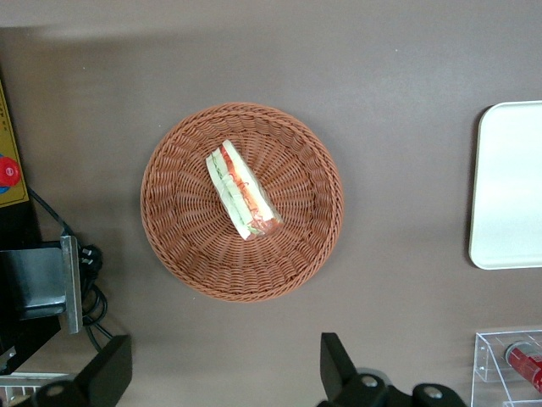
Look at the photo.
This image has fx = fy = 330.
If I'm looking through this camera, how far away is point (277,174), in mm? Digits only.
502
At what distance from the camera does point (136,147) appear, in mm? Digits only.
512
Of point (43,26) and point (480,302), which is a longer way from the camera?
point (480,302)
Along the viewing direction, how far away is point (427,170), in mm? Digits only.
518
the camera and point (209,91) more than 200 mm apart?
Yes.
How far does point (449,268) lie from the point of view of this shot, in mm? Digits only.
553
